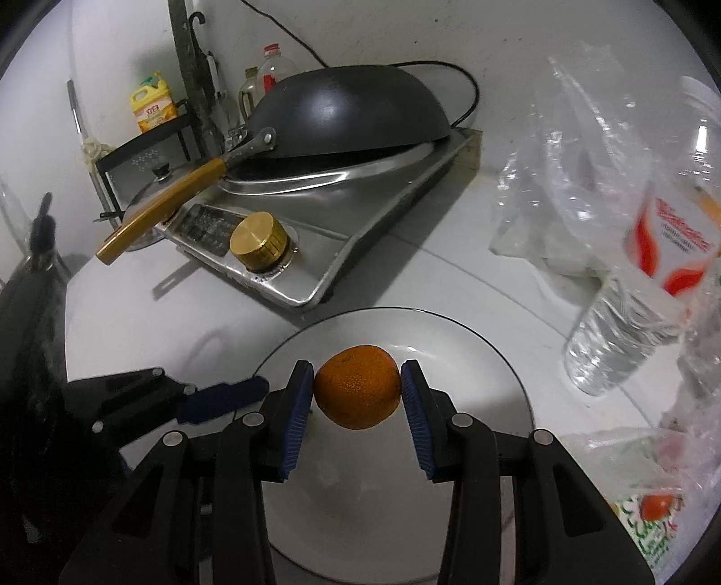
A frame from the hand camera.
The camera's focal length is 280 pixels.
How far is the point at [261, 449] from me, looking through this camera in centimetres? -> 7 cm
In this image, which is closer: the point at [374, 276] or the point at [380, 425]? -> the point at [380, 425]
Of the two, the point at [369, 93] and the point at [193, 264], which is closest to the camera? -> the point at [369, 93]
is the point at [308, 187] further away than 30 cm from cam
Yes or no? -> no
Compute the depth of the point at [325, 424] in camera coordinates. Report lengths in centimetres. -> 16 cm
